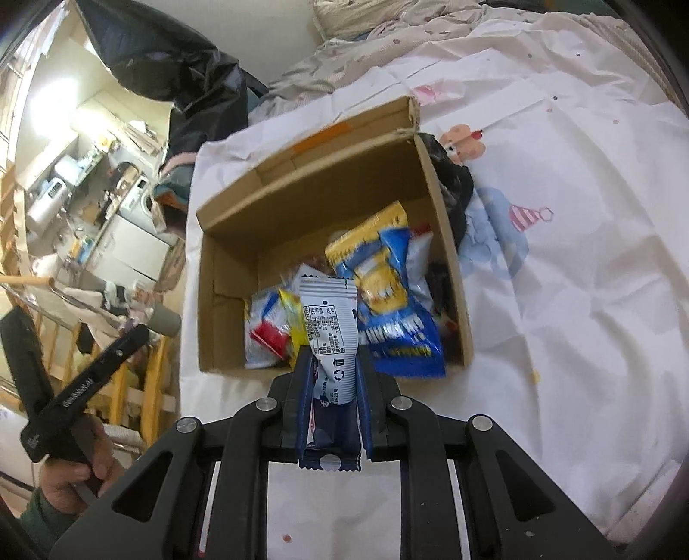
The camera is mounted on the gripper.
| depth of the spot at pixel column 139, row 207 | 216 centimetres |
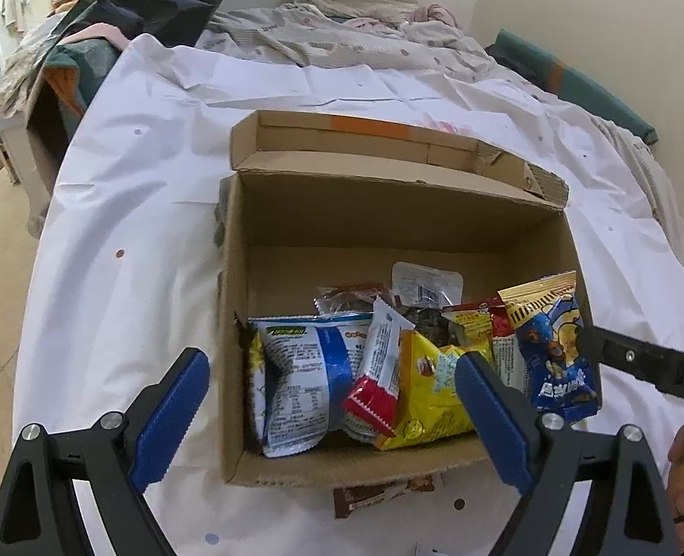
| depth of the spot at pixel column 375, row 105 | 56 centimetres |
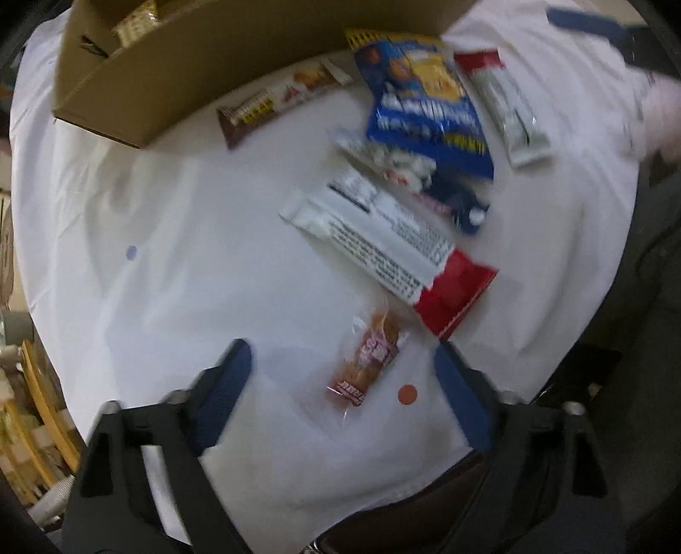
| depth of the spot at pixel column 238, row 226 | 13 centimetres |
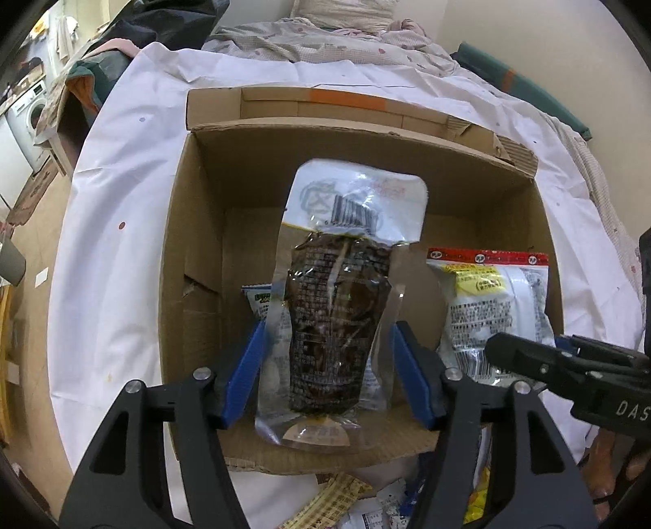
| depth of the spot at pixel column 357, row 352 | 11 centimetres |
